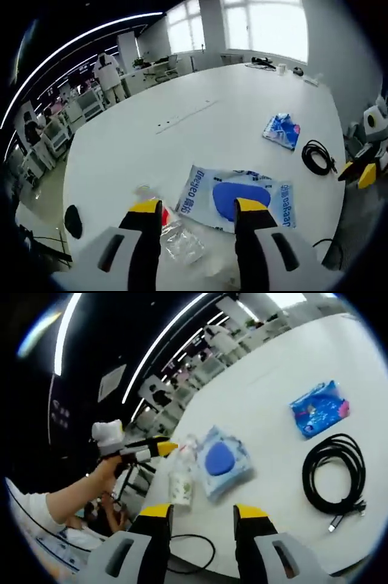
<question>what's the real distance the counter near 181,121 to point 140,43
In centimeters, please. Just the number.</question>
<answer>698.7</answer>
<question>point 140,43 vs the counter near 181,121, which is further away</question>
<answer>point 140,43</answer>
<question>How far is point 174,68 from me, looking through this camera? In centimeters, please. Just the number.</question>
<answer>268.3</answer>
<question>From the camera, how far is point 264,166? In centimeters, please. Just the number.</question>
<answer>26.2</answer>
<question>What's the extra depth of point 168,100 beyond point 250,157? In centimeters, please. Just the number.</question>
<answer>31.3</answer>
